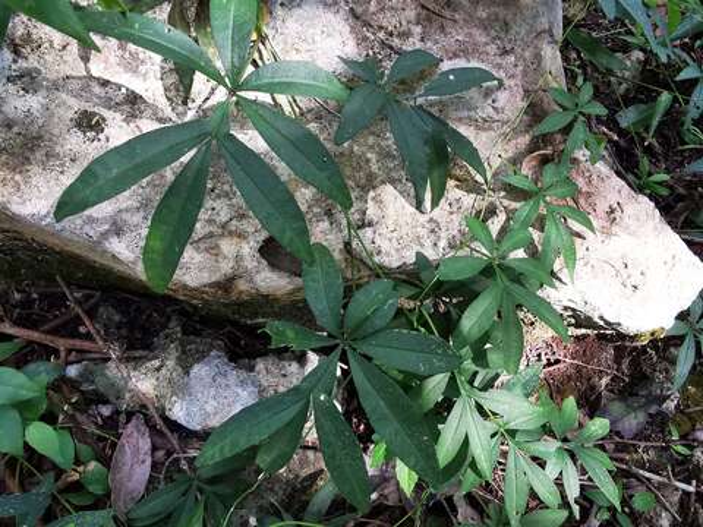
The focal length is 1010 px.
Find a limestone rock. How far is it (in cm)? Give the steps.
Position in the image: (192, 381)
Edge pixels: (72, 378), (315, 363)
Apparent span = √((315 − 72)² + (378 − 363)²) = 243 px
True span ≈ 21.8 cm
Distance from the camera = focal length × true span ÷ apparent span = 1010 × 21.8 ÷ 243 = 90.6 cm
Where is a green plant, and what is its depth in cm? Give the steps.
Position in the image: (412, 117)
Edge pixels: (368, 59), (484, 179)
Apparent span = √((484 − 368)² + (179 − 59)²) = 167 px
True span ≈ 13.7 cm
Distance from the camera = focal length × true span ÷ apparent span = 1010 × 13.7 ÷ 167 = 82.9 cm
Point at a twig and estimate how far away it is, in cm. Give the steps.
Position in the image: (120, 366)
Edge pixels: (56, 277), (186, 470)
Apparent span = √((186 − 56)² + (470 − 277)²) = 233 px
True span ≈ 20.7 cm
Distance from the camera = focal length × true span ÷ apparent span = 1010 × 20.7 ÷ 233 = 89.7 cm
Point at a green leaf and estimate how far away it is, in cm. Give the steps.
Position in the image: (129, 164)
Edge pixels: (54, 211), (207, 120)
Apparent span = √((207 − 54)² + (211 − 120)²) = 178 px
True span ≈ 12.2 cm
Distance from the camera = focal length × true span ÷ apparent span = 1010 × 12.2 ÷ 178 = 69.2 cm
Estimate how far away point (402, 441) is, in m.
0.730
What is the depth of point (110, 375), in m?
0.904
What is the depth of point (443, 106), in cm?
91.7
